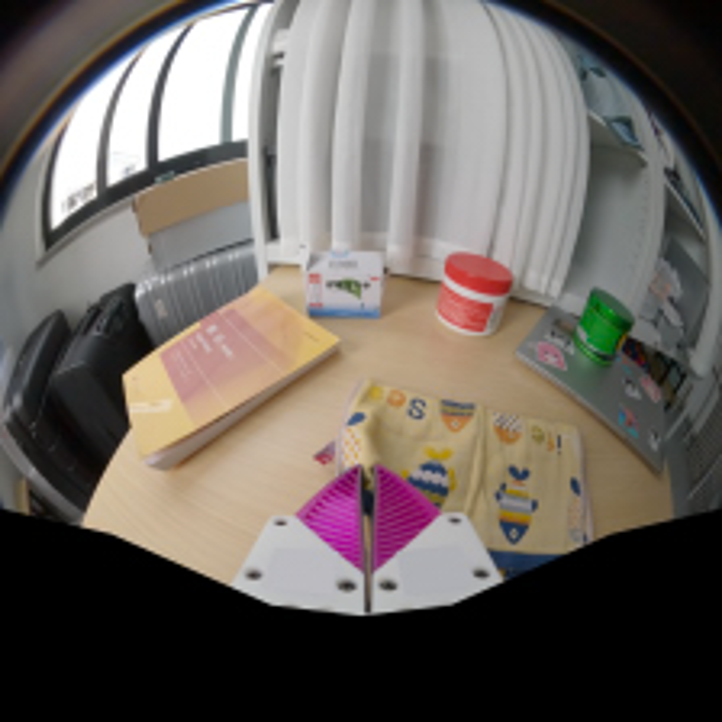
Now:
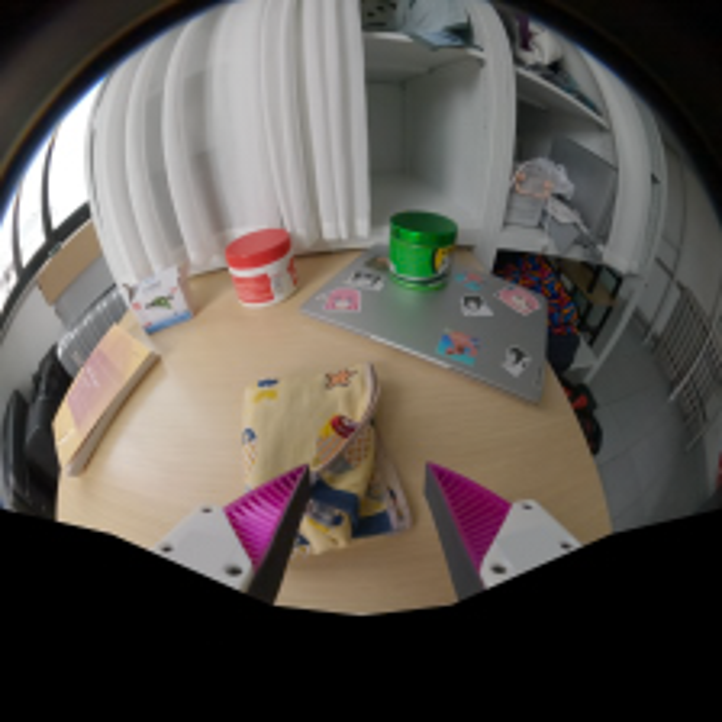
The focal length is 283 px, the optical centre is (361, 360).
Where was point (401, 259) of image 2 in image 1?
[593, 331]
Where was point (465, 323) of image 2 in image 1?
[629, 402]
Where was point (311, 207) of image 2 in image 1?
[526, 253]
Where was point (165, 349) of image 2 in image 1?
[346, 344]
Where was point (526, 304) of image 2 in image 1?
[655, 394]
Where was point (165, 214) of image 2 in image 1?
[366, 190]
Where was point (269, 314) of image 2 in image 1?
[471, 344]
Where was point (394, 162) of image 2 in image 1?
hidden
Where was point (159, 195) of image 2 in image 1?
[365, 165]
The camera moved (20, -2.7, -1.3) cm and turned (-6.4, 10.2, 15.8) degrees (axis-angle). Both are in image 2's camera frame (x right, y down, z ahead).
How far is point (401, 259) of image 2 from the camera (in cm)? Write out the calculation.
Same point in image 1: (593, 331)
Lens distortion: too large to triangulate
Estimated depth ≈ 35.1 cm
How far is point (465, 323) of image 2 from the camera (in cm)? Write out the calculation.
Same point in image 1: (629, 402)
Lens distortion: too large to triangulate
Estimated depth ≈ 32.5 cm
